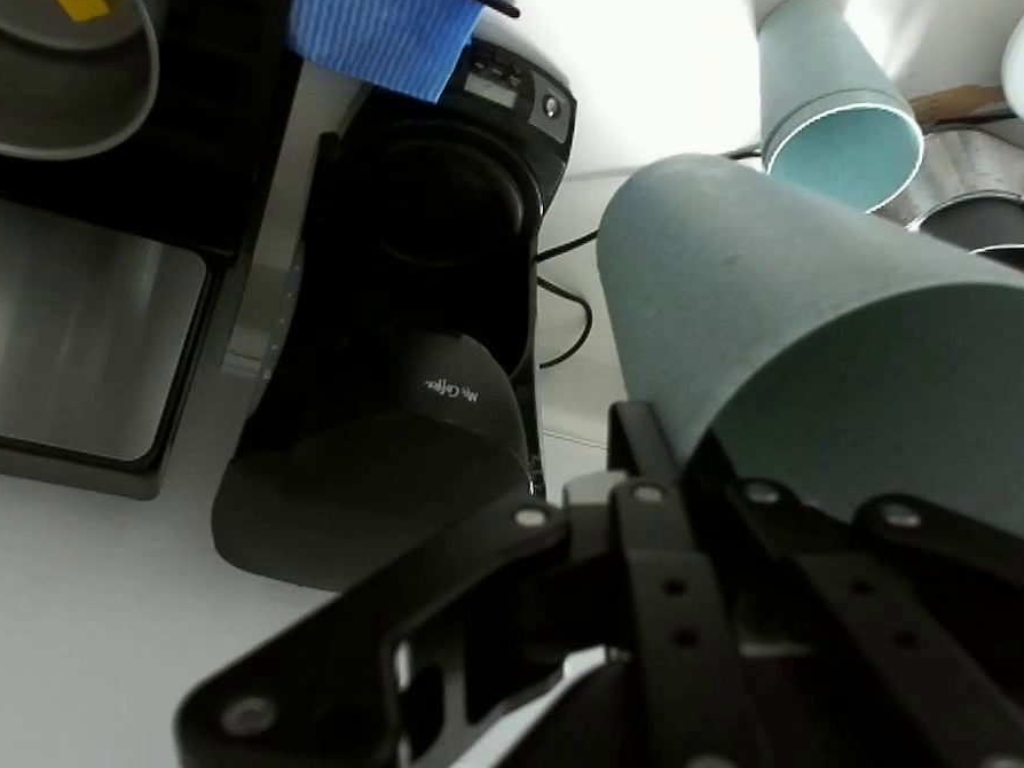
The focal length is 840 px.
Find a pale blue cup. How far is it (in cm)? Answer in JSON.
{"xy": [843, 133], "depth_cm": 52.4}
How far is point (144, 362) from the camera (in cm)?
56.3
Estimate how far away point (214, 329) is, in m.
0.730
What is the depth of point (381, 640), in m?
0.095
